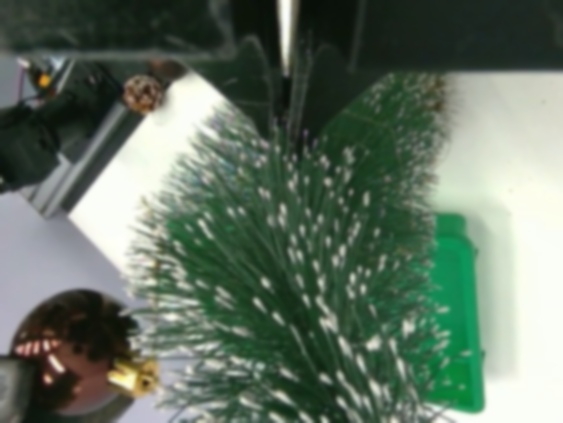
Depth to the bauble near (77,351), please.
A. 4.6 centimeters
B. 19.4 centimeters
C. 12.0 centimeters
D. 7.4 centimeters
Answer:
C.
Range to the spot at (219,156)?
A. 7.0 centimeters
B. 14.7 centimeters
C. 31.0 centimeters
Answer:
B.
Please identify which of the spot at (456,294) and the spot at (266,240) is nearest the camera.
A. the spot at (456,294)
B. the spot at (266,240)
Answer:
B.
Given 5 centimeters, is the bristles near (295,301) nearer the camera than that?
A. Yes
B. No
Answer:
B.
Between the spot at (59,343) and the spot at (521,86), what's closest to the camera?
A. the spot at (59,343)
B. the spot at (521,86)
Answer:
A.
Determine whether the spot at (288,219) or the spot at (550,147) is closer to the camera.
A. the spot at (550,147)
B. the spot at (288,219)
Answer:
B.
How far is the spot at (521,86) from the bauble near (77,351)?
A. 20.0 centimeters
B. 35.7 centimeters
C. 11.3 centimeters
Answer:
B.
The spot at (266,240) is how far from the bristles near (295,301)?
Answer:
2.0 centimeters
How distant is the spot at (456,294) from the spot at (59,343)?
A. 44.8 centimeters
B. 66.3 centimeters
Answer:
A.
